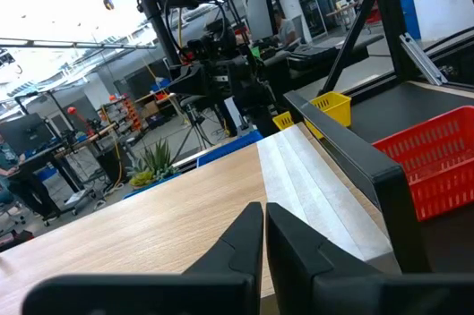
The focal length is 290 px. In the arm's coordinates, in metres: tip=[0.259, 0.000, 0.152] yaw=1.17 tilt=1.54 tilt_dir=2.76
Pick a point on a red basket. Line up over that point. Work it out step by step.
Red basket: at (456, 152)
Spot straight below the gripper: below the picture
Offset right in the picture ≈ 0.242 m
Offset up in the picture ≈ 0.295 m
Picture right, in the arm's axes = (cos(yaw), sin(yaw)) = (cos(1.17), sin(1.17)) = (0.390, 0.921)
Picture up, in the arm's axes = (-sin(yaw), cos(yaw)) = (-0.921, 0.390)
Move = offset right * picture right + offset up * picture up = 0.242 * (0.390, 0.921) + 0.295 * (-0.921, 0.390) = (-0.177, 0.338) m
Target = tip + move = (0.259, 0.000) + (-0.177, 0.338) = (0.082, 0.338) m
Distance to move = sqrt((-0.177)^2 + 0.338^2) = 0.382 m
Already lined up (within 0.02 m)? 0.382 >= 0.02, so no
